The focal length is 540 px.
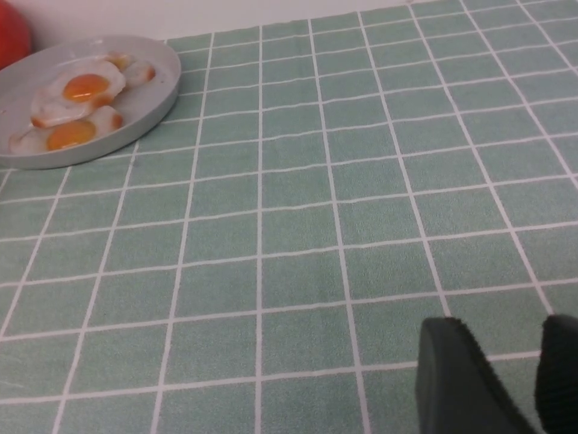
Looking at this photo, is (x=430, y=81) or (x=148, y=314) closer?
(x=148, y=314)

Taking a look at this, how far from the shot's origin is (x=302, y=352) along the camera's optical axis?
27.0 cm

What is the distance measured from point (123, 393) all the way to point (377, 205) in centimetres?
18.1

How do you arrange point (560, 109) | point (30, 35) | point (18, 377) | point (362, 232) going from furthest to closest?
point (30, 35)
point (560, 109)
point (362, 232)
point (18, 377)

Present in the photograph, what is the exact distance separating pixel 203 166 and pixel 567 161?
0.788ft

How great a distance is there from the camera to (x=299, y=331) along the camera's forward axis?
279 millimetres

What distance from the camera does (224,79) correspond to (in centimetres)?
48.3

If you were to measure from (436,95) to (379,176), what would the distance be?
104 millimetres

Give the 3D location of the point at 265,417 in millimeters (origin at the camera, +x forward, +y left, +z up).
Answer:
(247, 11, -91)

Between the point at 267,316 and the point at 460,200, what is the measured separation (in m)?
0.139

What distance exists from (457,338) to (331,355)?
173 millimetres

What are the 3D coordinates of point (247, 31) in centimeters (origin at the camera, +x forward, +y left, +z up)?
(54.9, 4.2, 18.5)

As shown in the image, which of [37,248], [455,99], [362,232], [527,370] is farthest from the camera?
[455,99]

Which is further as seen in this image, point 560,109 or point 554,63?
point 554,63

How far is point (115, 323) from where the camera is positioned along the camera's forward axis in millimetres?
298

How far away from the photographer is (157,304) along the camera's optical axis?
1.000 feet

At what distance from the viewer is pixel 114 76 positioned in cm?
47.8

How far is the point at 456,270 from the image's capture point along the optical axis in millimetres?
295

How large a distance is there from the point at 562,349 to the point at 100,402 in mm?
226

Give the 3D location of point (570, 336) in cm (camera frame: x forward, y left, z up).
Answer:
(9.8, -5.0, -2.1)

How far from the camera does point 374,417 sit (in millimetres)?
241

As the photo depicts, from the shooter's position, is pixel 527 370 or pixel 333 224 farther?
pixel 333 224

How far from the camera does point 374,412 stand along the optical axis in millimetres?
243
